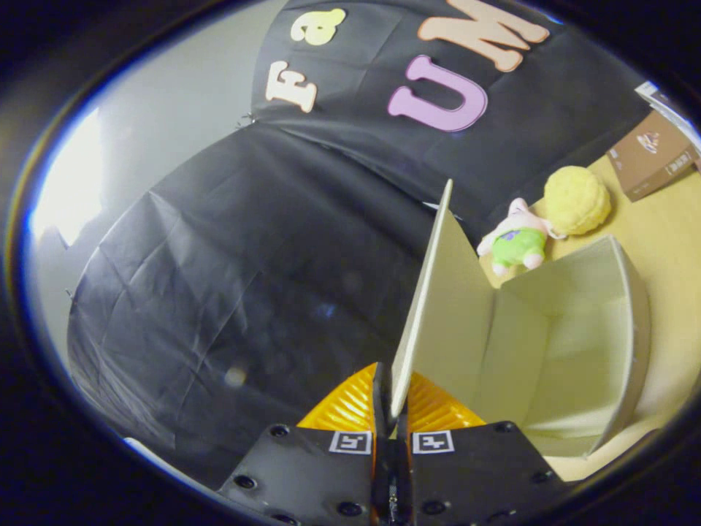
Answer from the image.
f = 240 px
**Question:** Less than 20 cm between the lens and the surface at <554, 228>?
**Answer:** nope

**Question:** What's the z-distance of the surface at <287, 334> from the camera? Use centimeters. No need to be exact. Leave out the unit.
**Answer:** 64

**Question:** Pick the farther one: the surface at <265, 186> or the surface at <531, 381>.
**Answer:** surface at <265, 186>

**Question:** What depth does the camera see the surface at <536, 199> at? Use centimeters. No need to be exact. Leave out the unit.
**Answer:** 72

